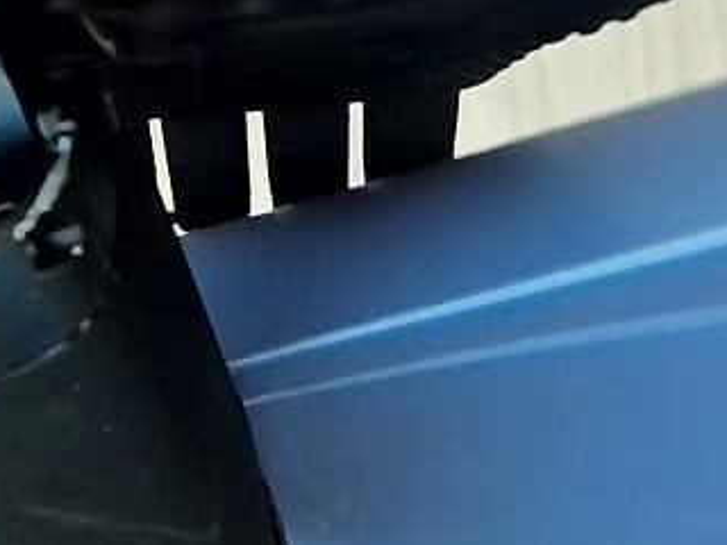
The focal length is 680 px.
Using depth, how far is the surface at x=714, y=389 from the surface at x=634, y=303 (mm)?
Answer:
about 21 mm
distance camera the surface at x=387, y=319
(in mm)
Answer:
about 79 mm
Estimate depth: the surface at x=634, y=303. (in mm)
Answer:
about 82 mm
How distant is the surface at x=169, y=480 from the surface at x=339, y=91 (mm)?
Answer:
about 44 mm
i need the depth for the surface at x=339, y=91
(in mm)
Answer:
about 75 mm
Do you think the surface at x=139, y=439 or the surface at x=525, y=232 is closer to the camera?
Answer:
the surface at x=139, y=439
